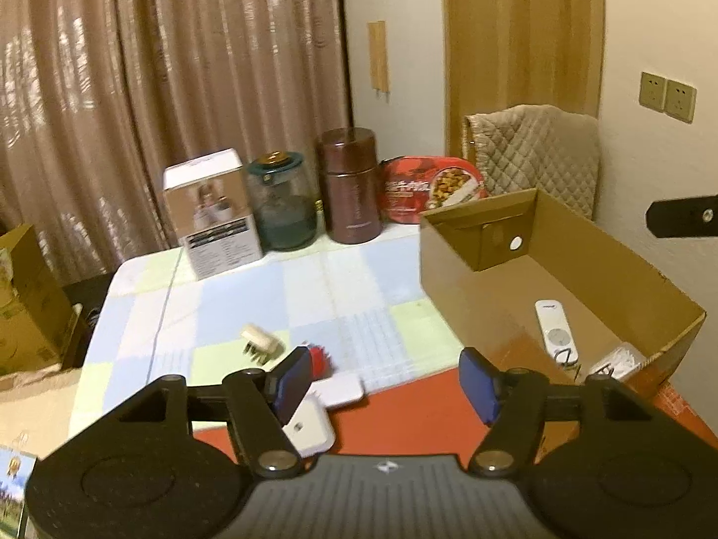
Question: Compared with the white remote, which side edge of the frame is the brown canister farther from, right or left?
[A] right [B] left
Answer: A

Question: Which side should I shove the white remote from, right or left, so it slides out of the frame across the more distant side edge?
[A] left [B] right
Answer: B

